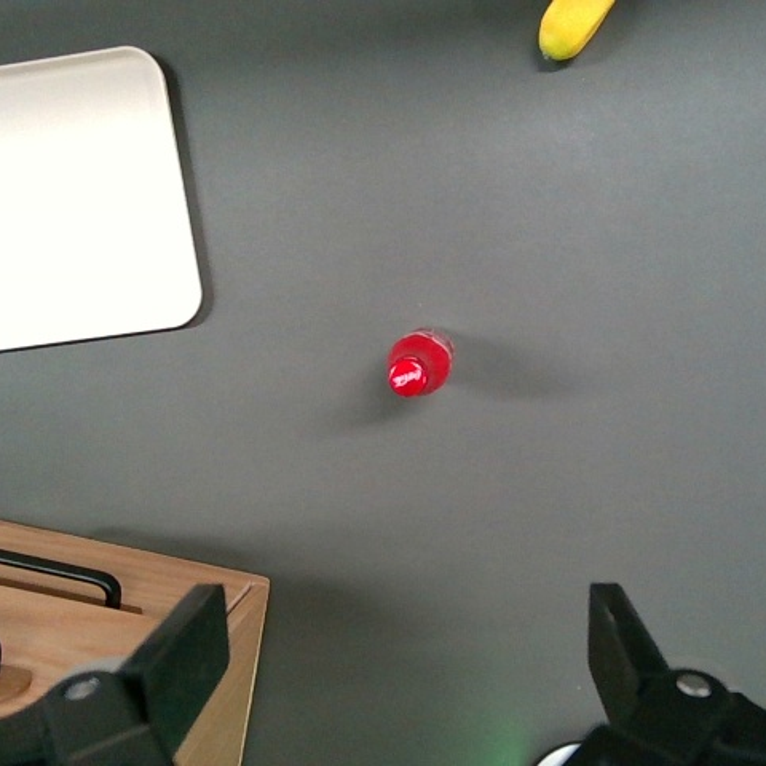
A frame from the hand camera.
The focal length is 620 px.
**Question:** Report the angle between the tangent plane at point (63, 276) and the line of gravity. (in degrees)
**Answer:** about 90 degrees

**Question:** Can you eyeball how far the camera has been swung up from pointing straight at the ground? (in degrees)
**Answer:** about 11 degrees

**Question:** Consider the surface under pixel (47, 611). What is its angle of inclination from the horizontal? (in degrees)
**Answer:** about 86 degrees

